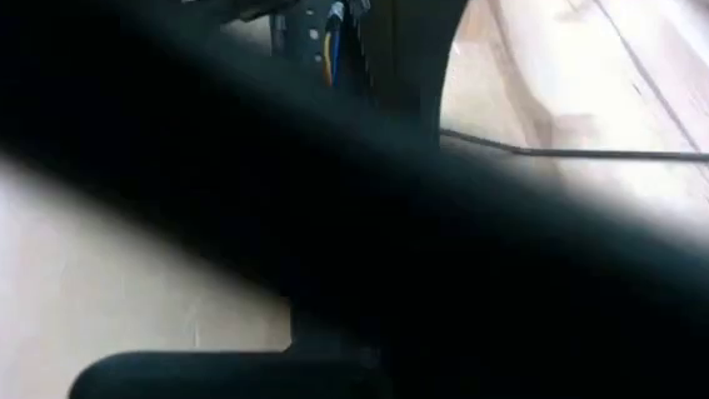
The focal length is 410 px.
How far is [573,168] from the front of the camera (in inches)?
6.73

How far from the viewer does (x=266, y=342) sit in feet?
0.421

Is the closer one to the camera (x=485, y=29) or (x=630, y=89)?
(x=630, y=89)

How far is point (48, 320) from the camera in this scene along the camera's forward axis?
0.128 m

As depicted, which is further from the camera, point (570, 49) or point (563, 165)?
point (570, 49)

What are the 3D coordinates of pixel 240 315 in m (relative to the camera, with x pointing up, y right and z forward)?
(-0.039, -0.038, 0.132)

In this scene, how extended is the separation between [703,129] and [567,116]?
0.197 ft

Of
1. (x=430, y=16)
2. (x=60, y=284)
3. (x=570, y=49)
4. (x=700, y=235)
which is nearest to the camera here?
(x=430, y=16)

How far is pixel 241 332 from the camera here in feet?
0.425

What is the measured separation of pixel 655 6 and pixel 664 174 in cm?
13.1

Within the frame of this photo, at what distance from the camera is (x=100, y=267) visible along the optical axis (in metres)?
0.139

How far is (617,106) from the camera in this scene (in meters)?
0.188

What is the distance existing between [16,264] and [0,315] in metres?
0.018

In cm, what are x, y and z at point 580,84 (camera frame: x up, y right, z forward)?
(5.6, 10.9, 19.6)

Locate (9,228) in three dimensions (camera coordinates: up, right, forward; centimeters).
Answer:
(-1.1, -12.9, 14.5)

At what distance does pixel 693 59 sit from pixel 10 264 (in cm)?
32.0

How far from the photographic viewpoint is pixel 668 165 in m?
0.171

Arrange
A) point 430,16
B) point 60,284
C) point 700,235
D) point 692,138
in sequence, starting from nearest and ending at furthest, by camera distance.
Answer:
point 430,16 < point 60,284 < point 700,235 < point 692,138

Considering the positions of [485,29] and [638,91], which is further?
[485,29]

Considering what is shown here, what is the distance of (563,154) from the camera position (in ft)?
0.574

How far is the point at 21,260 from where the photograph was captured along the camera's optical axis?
139mm

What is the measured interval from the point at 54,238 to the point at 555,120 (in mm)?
211

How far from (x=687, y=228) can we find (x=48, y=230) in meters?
0.243
